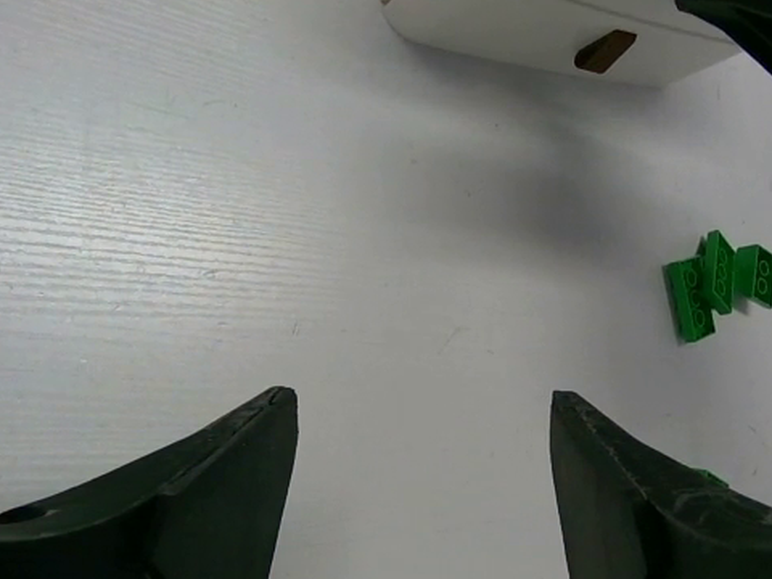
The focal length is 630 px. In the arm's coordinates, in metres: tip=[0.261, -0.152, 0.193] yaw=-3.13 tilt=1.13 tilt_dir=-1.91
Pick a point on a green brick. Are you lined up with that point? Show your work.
Green brick: at (718, 254)
Going straight down, the gripper lands at: (206, 409)
Error right in the image ≈ 0.379 m
Error up in the image ≈ 0.125 m
Image right, in the arm's axes = (cos(yaw), sin(yaw)) = (cos(-3.13), sin(-3.13)) = (-1.000, -0.012)
Image up, in the arm's axes = (-sin(yaw), cos(yaw)) = (0.012, -1.000)
Move = error right × image right + error up × image up = 0.379 × (-1.000, -0.012) + 0.125 × (0.012, -1.000) = (-0.378, -0.130) m
New position = tip + move = (0.261, -0.152) + (-0.378, -0.130) = (-0.117, -0.282) m
Distance to move = √((-0.378)² + (-0.130)²) = 0.400 m
Lined up (within 0.02 m)? 0.400 ≥ 0.02, so no
